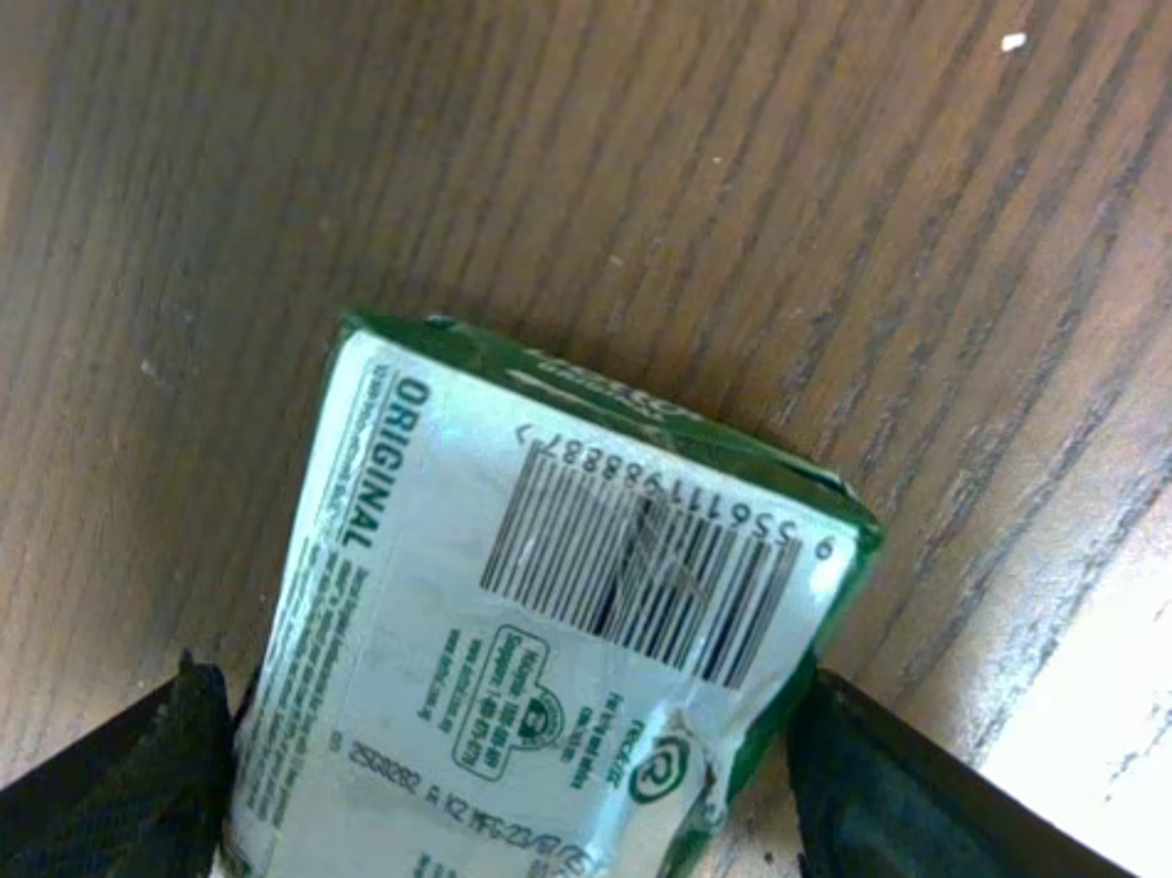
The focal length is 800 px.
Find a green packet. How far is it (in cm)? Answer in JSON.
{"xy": [578, 566], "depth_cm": 7.1}
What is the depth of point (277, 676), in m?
0.079
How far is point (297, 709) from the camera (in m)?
0.078
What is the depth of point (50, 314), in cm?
11.9
